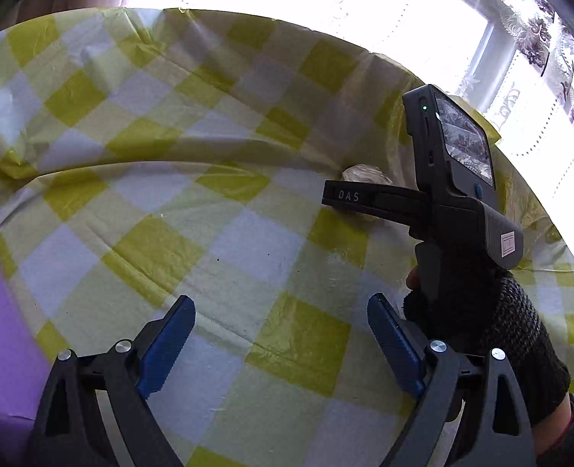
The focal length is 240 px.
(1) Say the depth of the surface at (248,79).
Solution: 24.7 centimetres
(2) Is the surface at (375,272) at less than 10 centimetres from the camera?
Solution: Nope
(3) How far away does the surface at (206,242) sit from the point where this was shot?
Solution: 16.3 centimetres
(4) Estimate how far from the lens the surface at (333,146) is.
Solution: 28.7 centimetres
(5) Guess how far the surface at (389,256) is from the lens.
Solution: 22.3 centimetres
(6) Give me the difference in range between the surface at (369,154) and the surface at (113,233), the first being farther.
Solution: 14.6 centimetres
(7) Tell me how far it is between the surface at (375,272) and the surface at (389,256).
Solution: 3.6 centimetres
